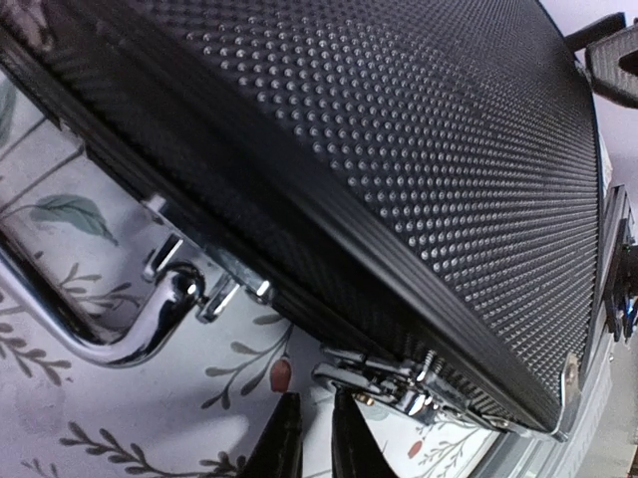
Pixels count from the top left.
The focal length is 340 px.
Guess how far the surface at (161, 343) is from the lens. Measure in cm. Number only. 7.4
Which one is farther, camera-wise: the surface at (406, 229) or the surface at (94, 165)? surface at (94, 165)
I'd like the distance from the camera to the surface at (165, 246). Measure in cm. Number only. 8.2
what is distance between the surface at (94, 165) and the surface at (161, 343)
Measure in cm. Number only. 5.2
what is distance of the surface at (540, 157) to the camera
Measure in cm. Number only. 7.7
What's the camera's distance to the surface at (579, 344) in cm? Number only. 6.9
